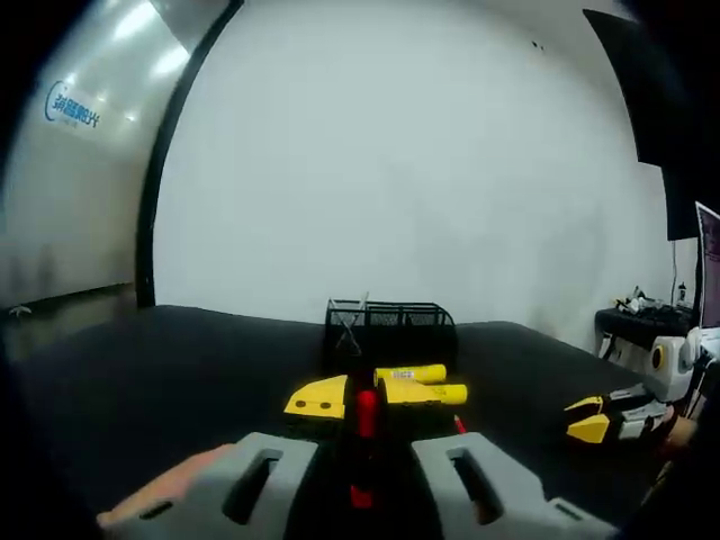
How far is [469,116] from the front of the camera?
2.074ft

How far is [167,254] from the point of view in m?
0.57

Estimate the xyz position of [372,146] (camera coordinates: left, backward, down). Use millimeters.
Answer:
(-21, -618, -351)

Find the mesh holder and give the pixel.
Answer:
(390, 331)

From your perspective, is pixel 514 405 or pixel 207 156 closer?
pixel 514 405

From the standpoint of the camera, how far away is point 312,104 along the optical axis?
23.08 inches

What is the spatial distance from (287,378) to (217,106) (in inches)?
33.43

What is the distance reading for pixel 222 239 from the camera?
1.957 feet

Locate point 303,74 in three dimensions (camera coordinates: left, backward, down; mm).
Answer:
(207, -571, -645)

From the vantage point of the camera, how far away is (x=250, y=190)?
59.3 cm

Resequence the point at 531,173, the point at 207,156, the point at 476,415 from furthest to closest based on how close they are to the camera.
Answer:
1. the point at 531,173
2. the point at 207,156
3. the point at 476,415

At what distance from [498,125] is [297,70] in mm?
730

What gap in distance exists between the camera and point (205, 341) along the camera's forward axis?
0.40m

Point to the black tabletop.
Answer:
(169, 370)

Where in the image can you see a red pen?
(365, 414)

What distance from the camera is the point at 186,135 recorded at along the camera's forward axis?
21.41 inches

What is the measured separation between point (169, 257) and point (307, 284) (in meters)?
0.49

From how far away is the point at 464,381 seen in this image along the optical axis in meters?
0.34

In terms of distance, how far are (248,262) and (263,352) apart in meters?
0.30

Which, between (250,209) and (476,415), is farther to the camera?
(250,209)
